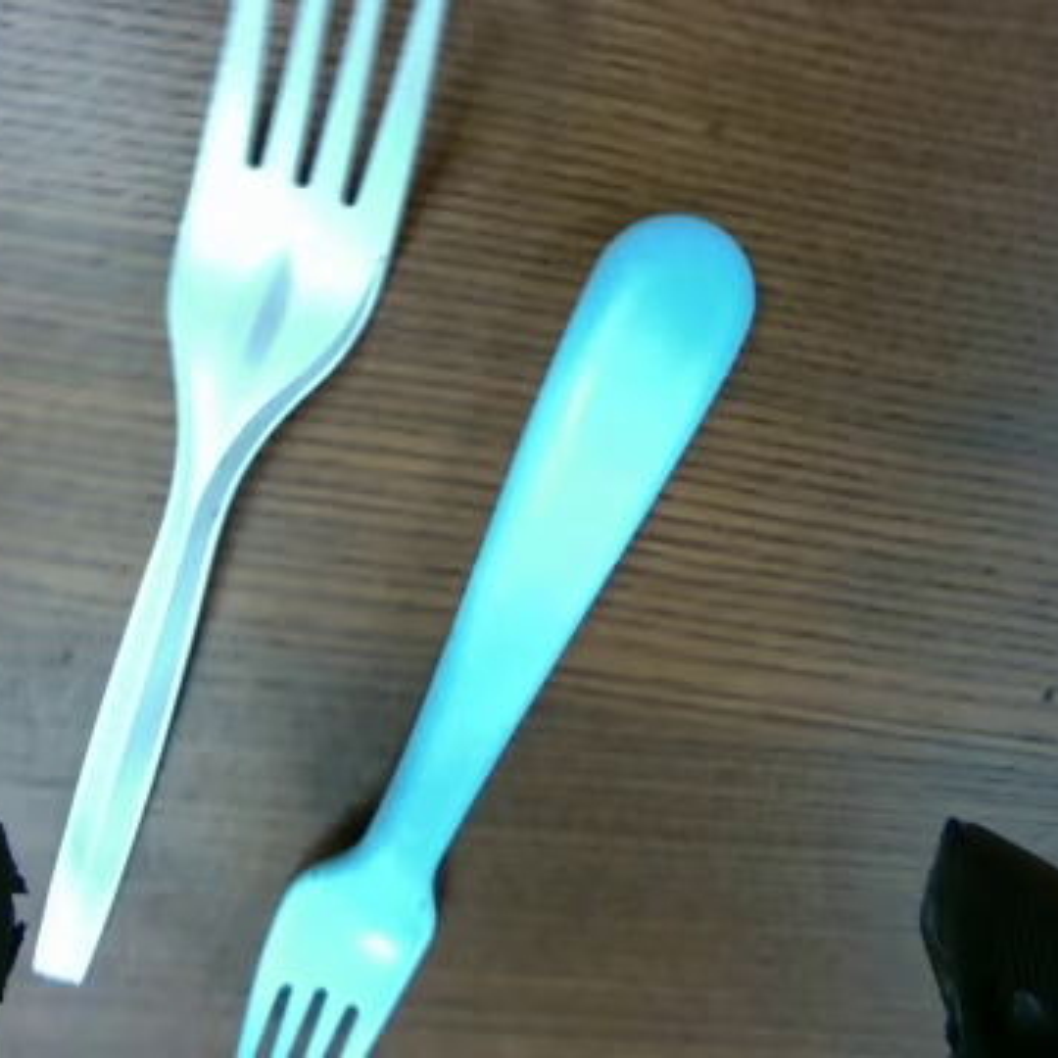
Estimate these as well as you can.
distance camera the light blue utensil handle
1) 3 inches 2) 10 inches 3) 5 inches 4) 1 inch
3
What is the depth value of the white fork located at (286, 245)?
1) 1 inch 2) 5 inches 3) 2 inches
2
What's your best estimate of how long the light blue utensil handle is?
1) 1 inch 2) 3 inches 3) 4 inches 4) 2 inches
3
